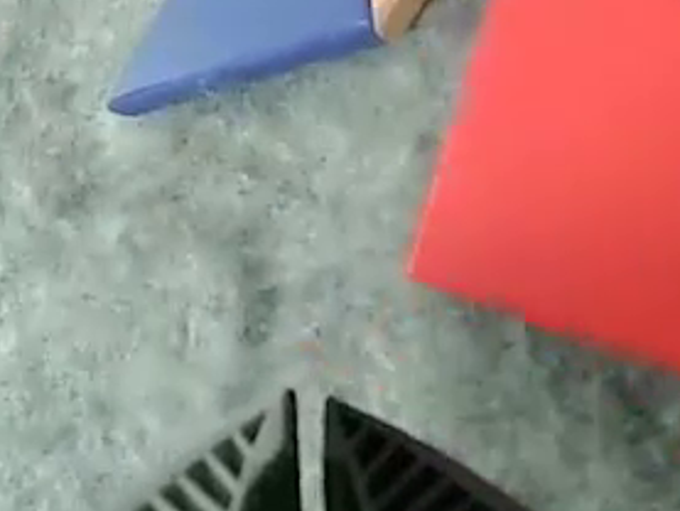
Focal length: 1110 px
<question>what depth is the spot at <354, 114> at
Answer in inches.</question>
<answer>Approximately 5.5 in.</answer>
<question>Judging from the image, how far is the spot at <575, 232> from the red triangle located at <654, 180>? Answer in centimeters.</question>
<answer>Approximately 1.0 cm.</answer>
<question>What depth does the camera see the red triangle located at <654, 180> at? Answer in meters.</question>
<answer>Approximately 0.118 m.</answer>
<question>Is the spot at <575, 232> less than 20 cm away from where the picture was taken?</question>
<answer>Yes.</answer>
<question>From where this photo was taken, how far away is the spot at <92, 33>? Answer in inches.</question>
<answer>Approximately 6.2 in.</answer>
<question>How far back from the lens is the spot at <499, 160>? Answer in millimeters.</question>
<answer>Approximately 125 mm.</answer>
